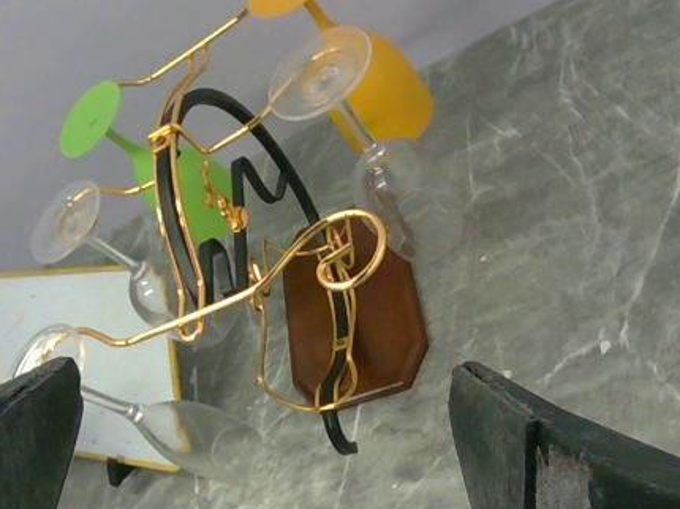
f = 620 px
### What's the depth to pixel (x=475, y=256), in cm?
59.0 cm

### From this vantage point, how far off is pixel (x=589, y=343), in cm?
50.4 cm

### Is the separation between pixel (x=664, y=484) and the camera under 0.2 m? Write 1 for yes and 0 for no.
1

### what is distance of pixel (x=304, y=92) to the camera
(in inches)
14.8 in

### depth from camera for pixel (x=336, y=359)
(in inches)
21.5 in

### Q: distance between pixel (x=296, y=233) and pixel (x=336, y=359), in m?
0.201 m

